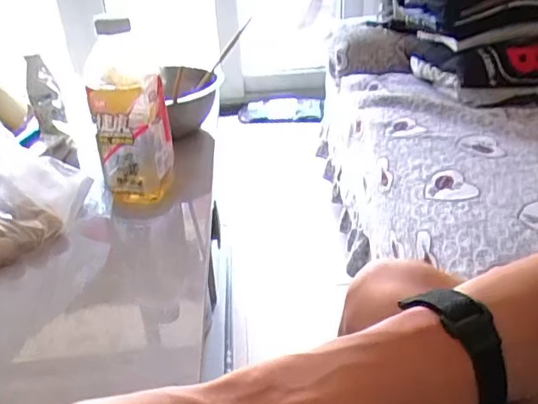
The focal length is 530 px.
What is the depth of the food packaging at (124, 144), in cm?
64.5
